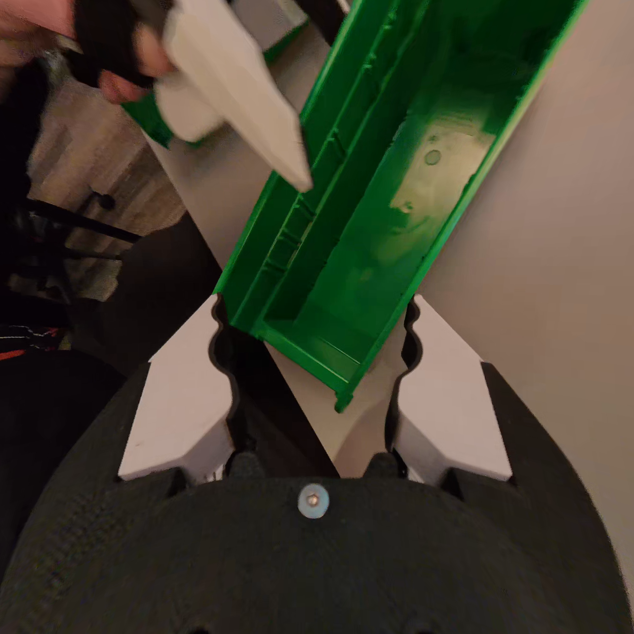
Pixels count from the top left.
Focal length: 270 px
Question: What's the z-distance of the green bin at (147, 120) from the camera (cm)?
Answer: 26.0 centimeters

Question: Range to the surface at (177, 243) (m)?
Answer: 0.345 meters

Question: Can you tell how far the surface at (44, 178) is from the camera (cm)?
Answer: 165.2 centimeters

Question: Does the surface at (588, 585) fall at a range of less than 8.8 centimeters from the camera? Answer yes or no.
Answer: yes

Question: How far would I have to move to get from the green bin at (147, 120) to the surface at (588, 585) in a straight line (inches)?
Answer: 15.1 inches

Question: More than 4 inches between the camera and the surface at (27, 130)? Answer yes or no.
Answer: yes

